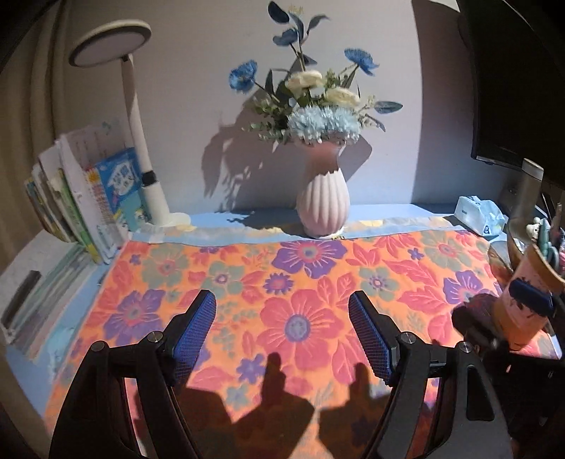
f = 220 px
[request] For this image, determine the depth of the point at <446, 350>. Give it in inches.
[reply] It's roughly 2.4 in from the lens.
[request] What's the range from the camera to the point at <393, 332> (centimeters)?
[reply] 7.6 cm.
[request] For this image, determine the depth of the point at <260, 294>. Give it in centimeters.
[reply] 27.9 cm from the camera.
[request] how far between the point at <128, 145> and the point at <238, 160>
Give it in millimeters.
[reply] Around 296 mm, point to point.
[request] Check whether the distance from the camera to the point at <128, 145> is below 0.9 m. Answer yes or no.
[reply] Yes
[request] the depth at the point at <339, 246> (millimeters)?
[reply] Depth: 345 mm.
